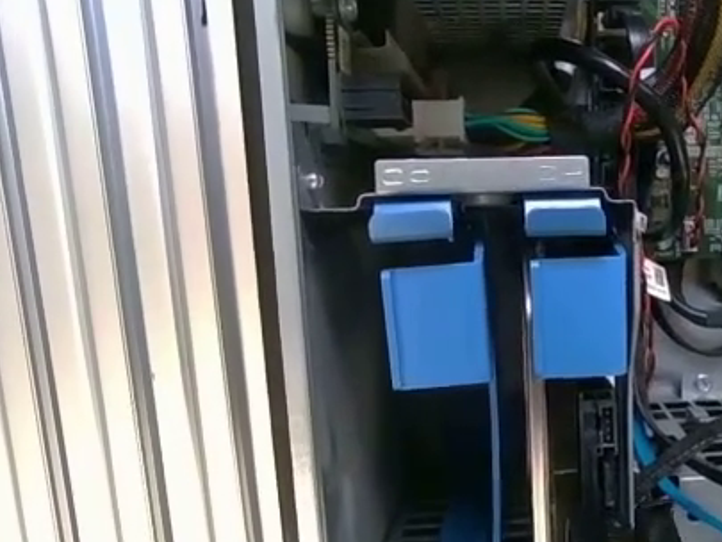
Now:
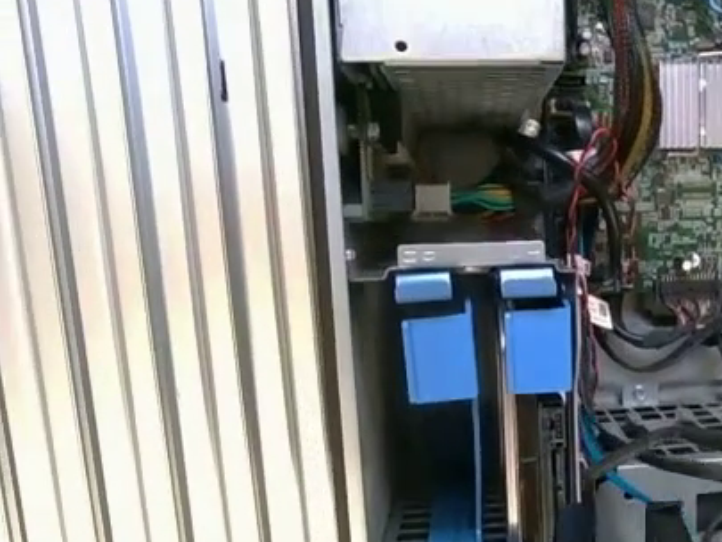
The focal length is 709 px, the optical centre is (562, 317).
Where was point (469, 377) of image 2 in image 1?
[480, 352]
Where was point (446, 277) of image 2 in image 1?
[446, 207]
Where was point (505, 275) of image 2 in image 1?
[531, 205]
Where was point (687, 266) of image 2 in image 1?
out of view
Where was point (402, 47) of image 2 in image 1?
out of view
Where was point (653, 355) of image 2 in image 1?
[720, 336]
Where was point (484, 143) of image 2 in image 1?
[513, 66]
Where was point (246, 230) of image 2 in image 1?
[229, 180]
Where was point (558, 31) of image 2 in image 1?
out of view
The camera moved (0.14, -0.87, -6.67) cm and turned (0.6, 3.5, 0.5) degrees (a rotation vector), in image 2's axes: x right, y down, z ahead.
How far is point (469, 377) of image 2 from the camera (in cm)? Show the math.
Match in image 1: (480, 352)
Lens distortion: small
Without the rotation = (480, 352) rotated by (-0.6, -3.5, -0.5) degrees = (436, 361)
Shift in x = 436 - 469 = -33 px
Pixels from centre = 436 - 562 = -126 px
Depth = (focal length * move right - pixels from centre * move ahead) / shift = (709 * 0.14 - (-126) * (-6.67)) / (-33) = (99.26 - 840.42) / (-33) = -741.16 / (-33) = 22.5 cm
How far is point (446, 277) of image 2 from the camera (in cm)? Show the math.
Match in image 1: (446, 207)
Lens distortion: small
Without the rotation = (446, 207) rotated by (-0.6, -3.5, -0.5) degrees = (400, 215)
Shift in y = 215 - 277 = -62 px
Pixels from centre = 215 - 317 = -102 px
Depth = (focal length * move down - pixels from centre * move ahead) / shift = (709 * (-0.87) - (-102) * (-6.67)) / (-62) = (-616.83 - 680.34) / (-62) = -1297.17 / (-62) = 20.9 cm
